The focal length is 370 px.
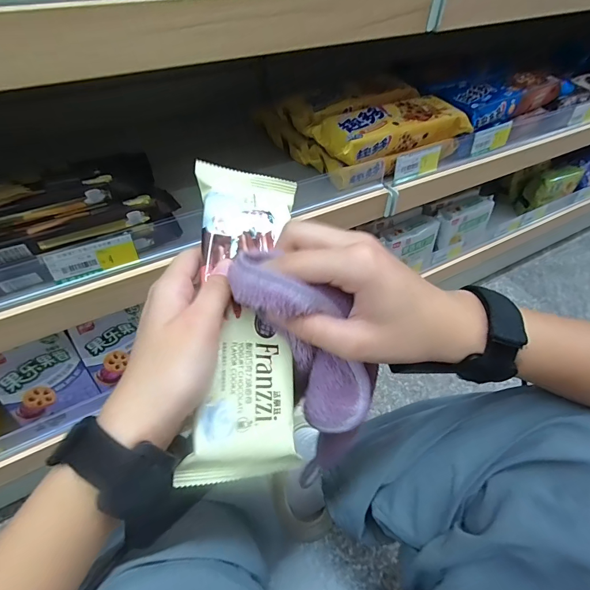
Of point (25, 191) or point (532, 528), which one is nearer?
point (532, 528)

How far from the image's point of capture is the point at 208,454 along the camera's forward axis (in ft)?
0.692

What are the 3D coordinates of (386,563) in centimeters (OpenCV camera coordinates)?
(13.3, 39.0, 54.0)

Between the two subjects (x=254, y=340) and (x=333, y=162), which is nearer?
(x=254, y=340)

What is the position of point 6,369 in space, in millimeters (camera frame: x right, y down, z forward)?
(-343, 89, 441)

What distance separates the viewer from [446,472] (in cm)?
31.8

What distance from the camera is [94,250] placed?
14.31 inches

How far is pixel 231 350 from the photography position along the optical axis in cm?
23.3

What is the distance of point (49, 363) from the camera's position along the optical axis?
18.42 inches

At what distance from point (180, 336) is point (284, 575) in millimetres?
490

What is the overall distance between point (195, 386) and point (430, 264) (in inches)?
24.80

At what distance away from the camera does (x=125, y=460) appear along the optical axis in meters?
0.182

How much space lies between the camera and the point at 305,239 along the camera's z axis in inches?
8.99

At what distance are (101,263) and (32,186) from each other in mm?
95

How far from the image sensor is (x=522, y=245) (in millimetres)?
934

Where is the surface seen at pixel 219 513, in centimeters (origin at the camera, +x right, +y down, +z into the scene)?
(-7.4, 21.3, 36.2)

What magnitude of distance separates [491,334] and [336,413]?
0.357 ft

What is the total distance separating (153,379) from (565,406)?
0.273 m

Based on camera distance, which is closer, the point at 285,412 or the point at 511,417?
the point at 285,412

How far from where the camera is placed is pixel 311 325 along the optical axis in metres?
0.222

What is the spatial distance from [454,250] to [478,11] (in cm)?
58.7

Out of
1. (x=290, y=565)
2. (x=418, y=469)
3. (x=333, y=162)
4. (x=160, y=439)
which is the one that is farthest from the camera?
(x=290, y=565)

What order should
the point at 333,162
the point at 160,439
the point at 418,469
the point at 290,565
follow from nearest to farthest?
the point at 160,439 < the point at 418,469 < the point at 333,162 < the point at 290,565
